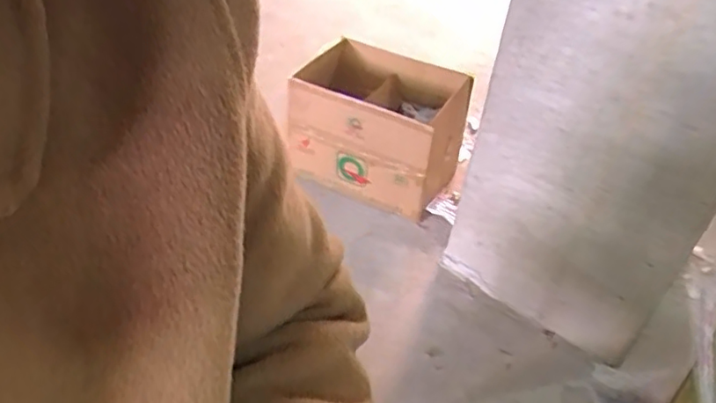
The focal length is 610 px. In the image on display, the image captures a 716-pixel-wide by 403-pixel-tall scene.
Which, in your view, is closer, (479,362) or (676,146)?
(676,146)

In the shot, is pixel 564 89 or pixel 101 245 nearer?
pixel 101 245

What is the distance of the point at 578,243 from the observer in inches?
44.89

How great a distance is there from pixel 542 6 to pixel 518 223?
44.1 centimetres

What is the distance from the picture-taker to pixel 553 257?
3.918 feet

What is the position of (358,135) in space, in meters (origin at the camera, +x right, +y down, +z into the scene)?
(0.001, -0.156, 1.436)

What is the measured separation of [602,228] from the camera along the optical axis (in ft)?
3.562

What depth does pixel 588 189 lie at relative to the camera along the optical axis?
107.1cm

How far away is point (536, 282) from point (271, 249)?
1060 mm

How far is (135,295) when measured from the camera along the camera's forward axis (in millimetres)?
202

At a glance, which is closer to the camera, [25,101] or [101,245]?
[25,101]

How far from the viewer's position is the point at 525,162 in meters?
1.133

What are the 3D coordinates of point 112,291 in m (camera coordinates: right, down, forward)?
(-0.081, 0.030, 0.200)

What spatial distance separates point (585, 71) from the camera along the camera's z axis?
955 mm

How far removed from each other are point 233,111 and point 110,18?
0.157ft

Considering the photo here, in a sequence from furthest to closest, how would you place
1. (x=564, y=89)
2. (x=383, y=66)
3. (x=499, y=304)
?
(x=383, y=66) > (x=499, y=304) > (x=564, y=89)

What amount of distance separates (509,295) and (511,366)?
15.3cm

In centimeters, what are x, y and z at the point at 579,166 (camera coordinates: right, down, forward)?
(38.6, -6.1, 106.5)

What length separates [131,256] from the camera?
0.201 meters

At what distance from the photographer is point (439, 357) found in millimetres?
1282

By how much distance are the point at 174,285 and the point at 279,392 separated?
0.106 metres

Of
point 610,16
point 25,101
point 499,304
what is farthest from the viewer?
point 499,304

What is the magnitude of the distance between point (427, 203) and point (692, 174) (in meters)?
0.701
